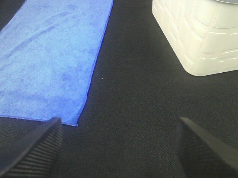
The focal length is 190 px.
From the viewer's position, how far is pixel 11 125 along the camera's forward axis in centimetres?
39.0

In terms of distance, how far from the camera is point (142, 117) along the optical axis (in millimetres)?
387

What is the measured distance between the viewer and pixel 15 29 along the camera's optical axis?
1.937 ft

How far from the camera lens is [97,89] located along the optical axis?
0.437m

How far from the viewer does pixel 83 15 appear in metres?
0.624

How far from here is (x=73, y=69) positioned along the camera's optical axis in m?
0.480

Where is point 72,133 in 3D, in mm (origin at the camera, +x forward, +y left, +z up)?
(373, 93, -102)

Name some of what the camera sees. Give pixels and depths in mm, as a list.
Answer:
- towel (52, 63): 498 mm

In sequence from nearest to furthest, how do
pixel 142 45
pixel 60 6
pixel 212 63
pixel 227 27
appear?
pixel 227 27 → pixel 212 63 → pixel 142 45 → pixel 60 6

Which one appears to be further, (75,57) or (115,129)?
(75,57)

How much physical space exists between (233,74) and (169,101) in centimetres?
17.8

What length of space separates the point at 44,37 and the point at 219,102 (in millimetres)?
500

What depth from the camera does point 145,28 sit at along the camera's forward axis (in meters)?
0.575

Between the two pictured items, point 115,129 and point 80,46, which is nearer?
point 115,129

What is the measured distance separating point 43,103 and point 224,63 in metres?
0.414

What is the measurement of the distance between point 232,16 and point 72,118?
0.347 meters

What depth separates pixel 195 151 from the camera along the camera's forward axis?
0.311 feet

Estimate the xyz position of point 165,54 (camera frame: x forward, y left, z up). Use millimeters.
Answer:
(500, -125, 75)
